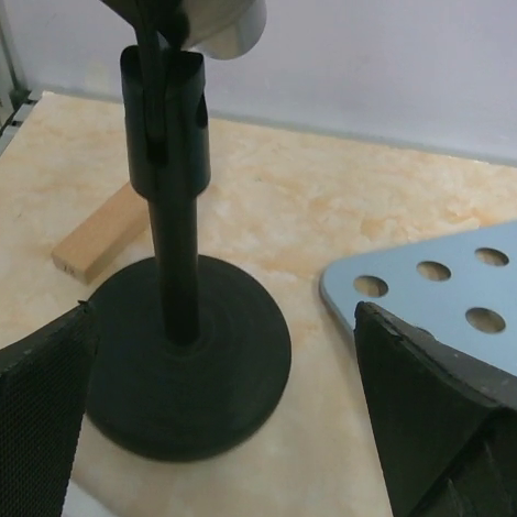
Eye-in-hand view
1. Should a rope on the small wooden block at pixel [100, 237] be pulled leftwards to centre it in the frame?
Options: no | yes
no
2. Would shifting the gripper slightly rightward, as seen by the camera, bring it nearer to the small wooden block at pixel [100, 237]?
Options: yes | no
no
